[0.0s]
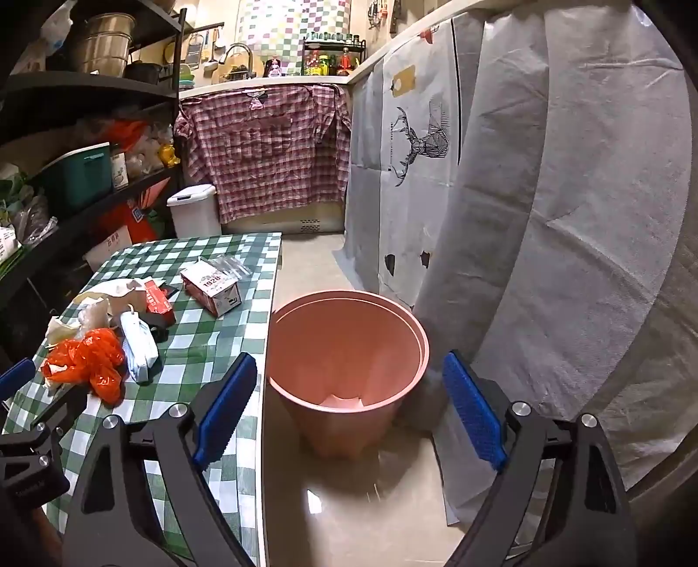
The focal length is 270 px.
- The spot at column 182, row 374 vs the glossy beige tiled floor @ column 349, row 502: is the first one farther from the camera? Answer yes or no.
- no
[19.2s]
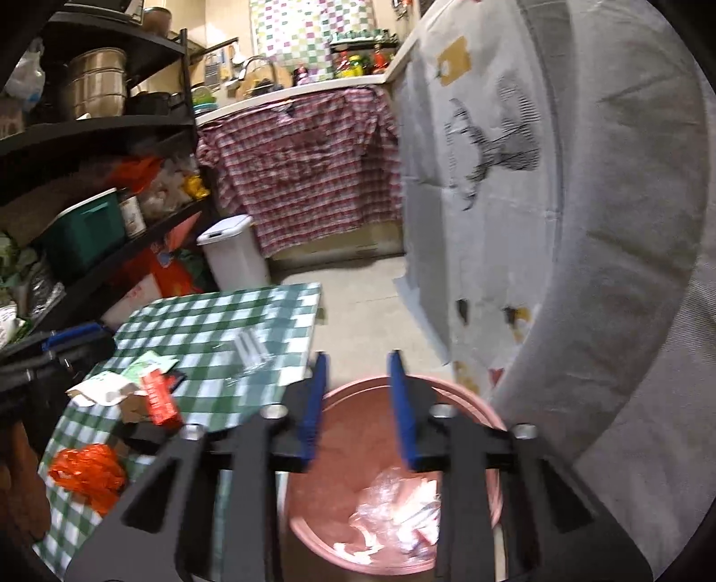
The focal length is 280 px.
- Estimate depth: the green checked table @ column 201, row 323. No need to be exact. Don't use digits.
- forty-five centimetres
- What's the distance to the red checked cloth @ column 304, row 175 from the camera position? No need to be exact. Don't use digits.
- one hundred two centimetres
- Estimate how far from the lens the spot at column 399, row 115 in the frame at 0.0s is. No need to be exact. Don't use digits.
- forty-nine centimetres
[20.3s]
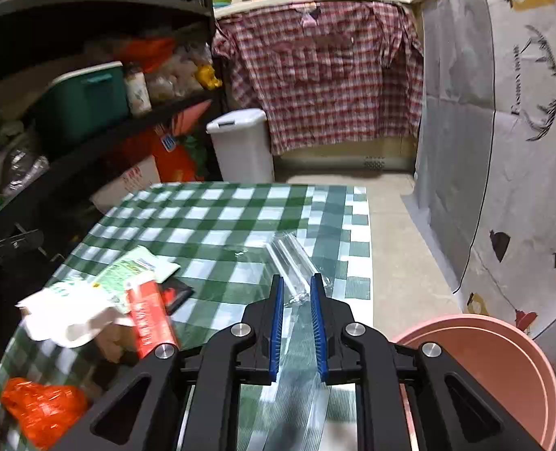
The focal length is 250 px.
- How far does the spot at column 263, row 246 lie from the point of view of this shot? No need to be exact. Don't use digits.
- twenty-nine centimetres
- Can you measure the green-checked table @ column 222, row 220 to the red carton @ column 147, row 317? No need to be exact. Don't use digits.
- nineteen centimetres
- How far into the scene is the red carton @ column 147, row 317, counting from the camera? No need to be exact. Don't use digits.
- nineteen centimetres
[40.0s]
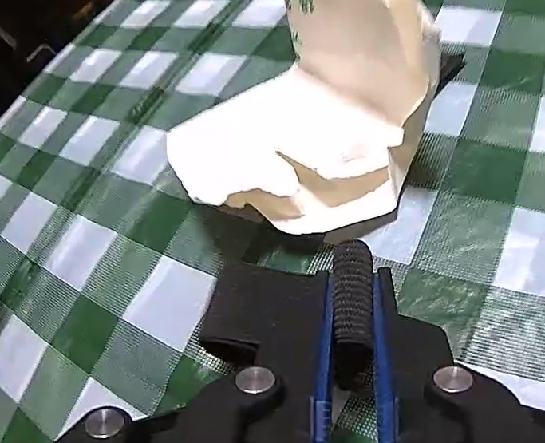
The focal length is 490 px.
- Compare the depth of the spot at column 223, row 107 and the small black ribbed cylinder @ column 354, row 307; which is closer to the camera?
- the small black ribbed cylinder @ column 354, row 307
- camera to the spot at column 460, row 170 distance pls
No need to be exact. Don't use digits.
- seventeen centimetres
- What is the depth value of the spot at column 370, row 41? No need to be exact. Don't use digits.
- sixteen centimetres
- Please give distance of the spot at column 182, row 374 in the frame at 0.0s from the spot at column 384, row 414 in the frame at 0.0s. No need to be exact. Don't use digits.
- twenty-five centimetres
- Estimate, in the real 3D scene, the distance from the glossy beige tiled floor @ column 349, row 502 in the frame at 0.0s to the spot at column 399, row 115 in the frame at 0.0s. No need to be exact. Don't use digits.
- eighty centimetres
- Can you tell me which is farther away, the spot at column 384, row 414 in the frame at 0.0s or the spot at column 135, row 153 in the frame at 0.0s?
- the spot at column 135, row 153 in the frame at 0.0s
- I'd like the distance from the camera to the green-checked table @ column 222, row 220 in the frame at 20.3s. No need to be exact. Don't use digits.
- thirty-five centimetres
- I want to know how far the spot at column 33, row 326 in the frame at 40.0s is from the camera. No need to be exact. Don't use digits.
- twenty centimetres
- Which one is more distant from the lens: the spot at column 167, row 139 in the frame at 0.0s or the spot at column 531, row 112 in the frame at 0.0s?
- the spot at column 167, row 139 in the frame at 0.0s
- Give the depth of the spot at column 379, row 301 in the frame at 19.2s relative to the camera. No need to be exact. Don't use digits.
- one hundred centimetres
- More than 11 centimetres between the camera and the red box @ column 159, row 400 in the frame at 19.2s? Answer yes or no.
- yes
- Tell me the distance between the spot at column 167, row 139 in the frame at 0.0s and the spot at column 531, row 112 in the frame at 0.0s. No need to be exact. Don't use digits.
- one hundred thirty-four centimetres
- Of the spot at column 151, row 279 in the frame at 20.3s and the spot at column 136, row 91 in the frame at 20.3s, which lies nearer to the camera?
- the spot at column 151, row 279 in the frame at 20.3s
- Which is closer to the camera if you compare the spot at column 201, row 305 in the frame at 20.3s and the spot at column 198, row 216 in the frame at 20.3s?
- the spot at column 201, row 305 in the frame at 20.3s
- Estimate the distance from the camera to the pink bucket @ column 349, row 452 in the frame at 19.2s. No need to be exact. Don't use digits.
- thirty-seven centimetres
